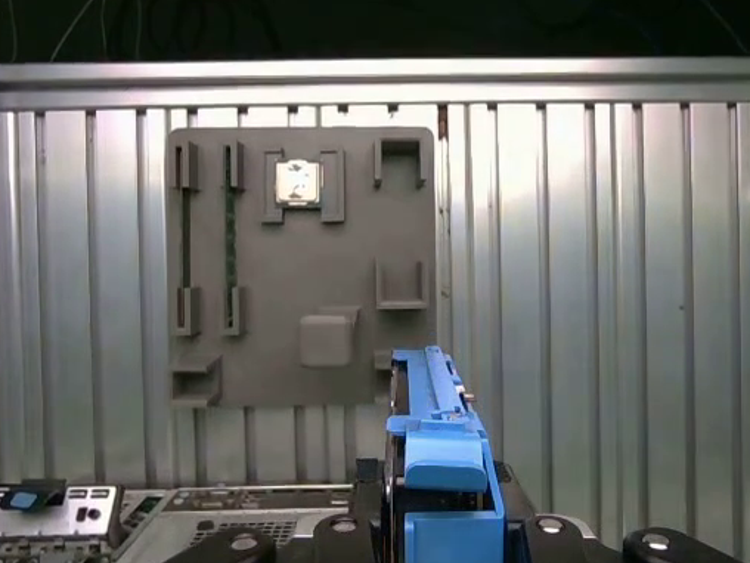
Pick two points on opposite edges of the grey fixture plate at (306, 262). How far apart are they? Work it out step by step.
True size ≈ 21.5 cm
Edges: (299, 129), (302, 404)
Size in the image = √((302 − 299)² + (404 − 129)²) = 275 px
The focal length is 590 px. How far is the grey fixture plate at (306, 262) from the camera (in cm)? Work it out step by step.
Distance from the camera = focal length × true size / size in the image = 590 × 21.5 / 275 = 46.1 cm
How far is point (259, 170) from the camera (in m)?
0.45
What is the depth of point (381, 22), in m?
1.31
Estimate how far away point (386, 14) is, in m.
1.31
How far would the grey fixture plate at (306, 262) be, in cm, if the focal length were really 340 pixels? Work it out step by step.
Distance from the camera = focal length × true size / size in the image = 340 × 21.5 / 275 = 26.6 cm
